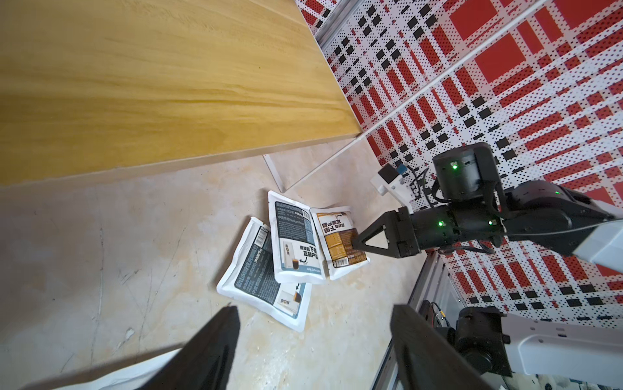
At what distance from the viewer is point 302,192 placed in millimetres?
388

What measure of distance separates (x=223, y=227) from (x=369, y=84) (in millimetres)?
606

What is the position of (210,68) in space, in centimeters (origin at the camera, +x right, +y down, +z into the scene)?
(-6.6, -7.3, 13.8)

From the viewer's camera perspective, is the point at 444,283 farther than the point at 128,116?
Yes

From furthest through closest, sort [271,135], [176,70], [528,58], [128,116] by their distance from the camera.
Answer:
[528,58] > [271,135] > [176,70] > [128,116]

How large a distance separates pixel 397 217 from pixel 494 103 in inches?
16.55

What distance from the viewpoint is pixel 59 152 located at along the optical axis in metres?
0.077

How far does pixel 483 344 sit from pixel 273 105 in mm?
441

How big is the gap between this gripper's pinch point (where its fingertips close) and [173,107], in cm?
11.7

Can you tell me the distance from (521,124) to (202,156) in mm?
666

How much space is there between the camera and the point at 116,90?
97mm

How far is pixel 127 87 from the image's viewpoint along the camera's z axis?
0.329 ft

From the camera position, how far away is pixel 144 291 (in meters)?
0.200

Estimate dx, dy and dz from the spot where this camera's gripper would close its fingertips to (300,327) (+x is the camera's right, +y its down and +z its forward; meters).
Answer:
(-0.018, 0.111, 0.186)

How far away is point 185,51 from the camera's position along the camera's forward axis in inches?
5.10

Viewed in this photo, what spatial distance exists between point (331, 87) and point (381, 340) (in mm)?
385

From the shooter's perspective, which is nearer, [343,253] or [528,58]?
[343,253]

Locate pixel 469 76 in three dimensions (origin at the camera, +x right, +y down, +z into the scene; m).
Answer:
(0.375, -0.264, 0.531)

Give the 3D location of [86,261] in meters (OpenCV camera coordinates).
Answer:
(-0.192, 0.053, 0.183)

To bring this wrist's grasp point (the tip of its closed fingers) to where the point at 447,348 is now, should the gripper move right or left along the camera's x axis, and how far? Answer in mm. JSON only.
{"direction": "right", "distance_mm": 41}

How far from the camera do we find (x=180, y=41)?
0.426ft

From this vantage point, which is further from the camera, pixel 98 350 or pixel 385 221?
pixel 385 221

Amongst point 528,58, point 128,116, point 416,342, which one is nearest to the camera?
point 416,342

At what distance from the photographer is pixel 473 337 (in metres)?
0.344

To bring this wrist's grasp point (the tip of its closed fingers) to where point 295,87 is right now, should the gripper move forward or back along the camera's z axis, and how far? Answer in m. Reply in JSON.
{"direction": "forward", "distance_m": 0.100}

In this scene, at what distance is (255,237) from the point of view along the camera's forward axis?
0.281 m

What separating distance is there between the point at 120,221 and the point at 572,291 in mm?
873
